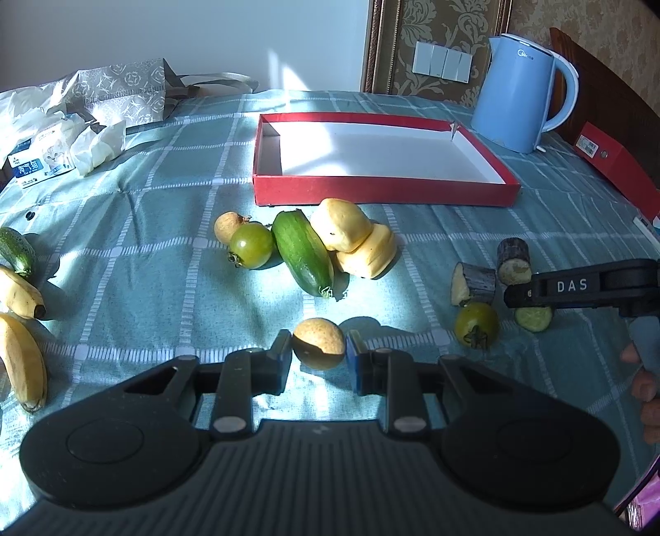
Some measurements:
> Going from the bottom of the image toward the top, which do you get to later: the small round tan fruit seen at (319, 346) or the green tomato seen at (251, 244)?
The green tomato
> If a torch held at the camera lights two identical objects, which ends up lit more weakly, the whole cucumber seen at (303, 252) or the small round tan fruit seen at (319, 346)?
The whole cucumber
